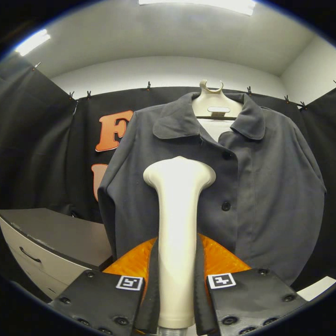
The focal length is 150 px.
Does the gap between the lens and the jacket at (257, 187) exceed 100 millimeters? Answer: Yes
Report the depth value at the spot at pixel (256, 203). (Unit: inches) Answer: 9.0 inches
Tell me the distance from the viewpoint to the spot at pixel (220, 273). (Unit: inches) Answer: 2.7 inches
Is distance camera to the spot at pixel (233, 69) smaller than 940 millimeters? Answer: No
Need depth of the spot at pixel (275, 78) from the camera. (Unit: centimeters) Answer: 152.4 centimeters
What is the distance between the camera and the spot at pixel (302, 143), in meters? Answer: 0.237 meters
